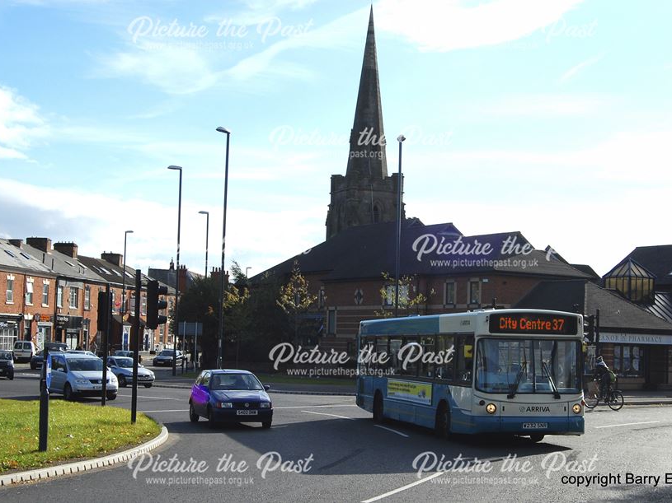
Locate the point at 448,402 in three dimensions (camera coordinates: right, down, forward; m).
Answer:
(2.37, 3.18, 18.53)

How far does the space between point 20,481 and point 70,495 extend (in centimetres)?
132

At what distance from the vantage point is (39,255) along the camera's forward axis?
74997 millimetres

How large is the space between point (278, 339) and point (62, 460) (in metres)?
46.0

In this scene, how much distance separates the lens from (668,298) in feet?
185

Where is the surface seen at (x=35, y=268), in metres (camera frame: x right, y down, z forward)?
(-23.29, 1.34, 69.39)

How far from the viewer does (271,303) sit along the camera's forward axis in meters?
59.0

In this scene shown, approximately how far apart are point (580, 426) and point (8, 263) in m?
56.6

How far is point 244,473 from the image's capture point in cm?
1346

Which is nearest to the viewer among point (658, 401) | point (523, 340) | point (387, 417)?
point (523, 340)

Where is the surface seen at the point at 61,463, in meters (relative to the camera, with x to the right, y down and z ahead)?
(-4.15, 3.21, 13.53)

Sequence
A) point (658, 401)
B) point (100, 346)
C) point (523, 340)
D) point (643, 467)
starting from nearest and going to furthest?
1. point (643, 467)
2. point (523, 340)
3. point (658, 401)
4. point (100, 346)

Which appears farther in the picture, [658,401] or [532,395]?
[658,401]

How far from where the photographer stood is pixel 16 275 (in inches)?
2629

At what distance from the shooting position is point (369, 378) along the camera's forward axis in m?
24.0

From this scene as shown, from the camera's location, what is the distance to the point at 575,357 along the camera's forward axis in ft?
58.1

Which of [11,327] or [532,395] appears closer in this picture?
[532,395]

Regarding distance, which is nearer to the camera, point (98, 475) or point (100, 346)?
point (98, 475)

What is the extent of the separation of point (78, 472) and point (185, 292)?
54.1 m

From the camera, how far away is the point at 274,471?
45.2ft

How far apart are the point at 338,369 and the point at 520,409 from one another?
43434mm

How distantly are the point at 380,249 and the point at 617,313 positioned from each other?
984 inches

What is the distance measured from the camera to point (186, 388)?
39035 millimetres
